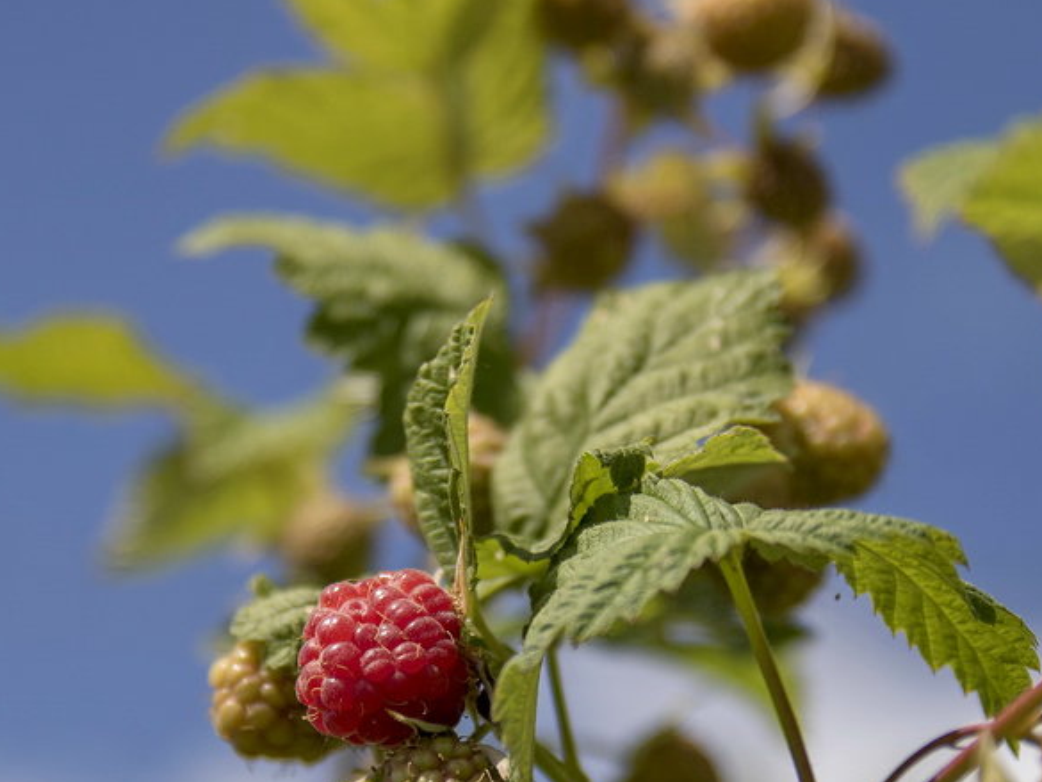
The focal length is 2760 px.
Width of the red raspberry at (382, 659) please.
about 17 millimetres
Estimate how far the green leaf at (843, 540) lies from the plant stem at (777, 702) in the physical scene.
about 22 millimetres
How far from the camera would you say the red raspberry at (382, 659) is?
about 263 millimetres
